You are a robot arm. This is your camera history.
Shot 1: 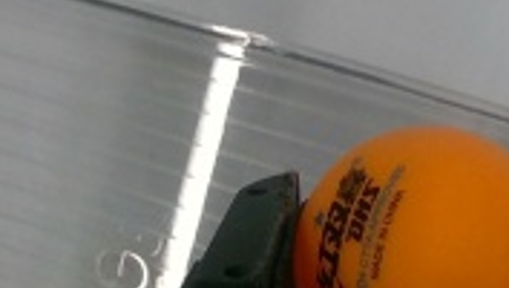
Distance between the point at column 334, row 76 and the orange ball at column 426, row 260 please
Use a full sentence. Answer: The vector from the point at column 334, row 76 to the orange ball at column 426, row 260 has a length of 13.1 cm.
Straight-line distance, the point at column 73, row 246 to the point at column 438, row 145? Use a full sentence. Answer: Taking depth into account, the point at column 73, row 246 and the point at column 438, row 145 are 17.3 cm apart.
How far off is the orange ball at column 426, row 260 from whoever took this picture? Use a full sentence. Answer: Measured from the camera, the orange ball at column 426, row 260 is 6.9 cm away.
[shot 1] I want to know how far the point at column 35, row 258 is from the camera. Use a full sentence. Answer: Relative to the camera, the point at column 35, row 258 sits at a depth of 23.0 cm.
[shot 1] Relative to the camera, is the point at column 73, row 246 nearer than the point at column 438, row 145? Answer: no
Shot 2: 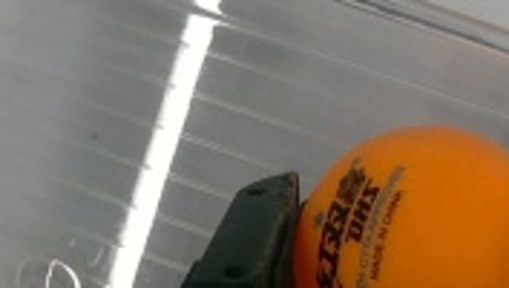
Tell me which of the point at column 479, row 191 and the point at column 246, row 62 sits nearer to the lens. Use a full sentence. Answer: The nearer to the camera, of the point at column 479, row 191 and the point at column 246, row 62, is the point at column 479, row 191.
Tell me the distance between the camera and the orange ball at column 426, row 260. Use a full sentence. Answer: The orange ball at column 426, row 260 has a depth from the camera of 7.0 cm.
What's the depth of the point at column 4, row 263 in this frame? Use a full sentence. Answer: Seen from the camera, the point at column 4, row 263 lies at a depth of 17.8 cm.
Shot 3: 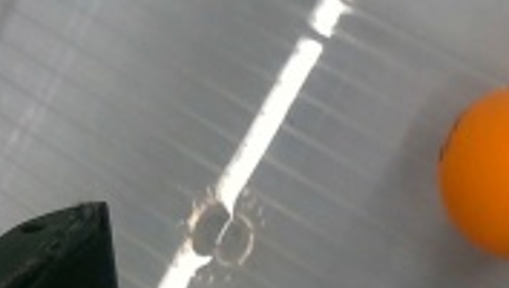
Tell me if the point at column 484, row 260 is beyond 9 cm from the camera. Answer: yes
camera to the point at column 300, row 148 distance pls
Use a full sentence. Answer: Along the camera's viewing axis, the point at column 300, row 148 is 18.7 cm out.
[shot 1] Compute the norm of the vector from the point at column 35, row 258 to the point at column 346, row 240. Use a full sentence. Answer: Between the point at column 35, row 258 and the point at column 346, row 240, the distance is 18.0 cm.
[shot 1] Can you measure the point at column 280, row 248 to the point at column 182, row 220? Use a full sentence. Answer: The distance of the point at column 280, row 248 from the point at column 182, row 220 is about 13.7 cm.
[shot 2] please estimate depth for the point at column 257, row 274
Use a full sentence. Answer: From where the picture was taken, the point at column 257, row 274 is about 7.3 cm away.
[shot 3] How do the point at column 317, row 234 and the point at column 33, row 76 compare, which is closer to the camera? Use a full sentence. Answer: Of the point at column 317, row 234 and the point at column 33, row 76, the lower depth value goes to the point at column 317, row 234.
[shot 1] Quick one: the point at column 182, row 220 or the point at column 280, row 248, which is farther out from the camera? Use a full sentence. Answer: Of the point at column 280, row 248 and the point at column 182, row 220, the camera is farther from the point at column 182, row 220.
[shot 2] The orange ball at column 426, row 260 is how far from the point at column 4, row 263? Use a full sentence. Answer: The point at column 4, row 263 and the orange ball at column 426, row 260 sit about 13.9 cm from each other.
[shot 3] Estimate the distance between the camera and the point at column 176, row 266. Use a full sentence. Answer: The range from the camera to the point at column 176, row 266 is 19.8 cm.
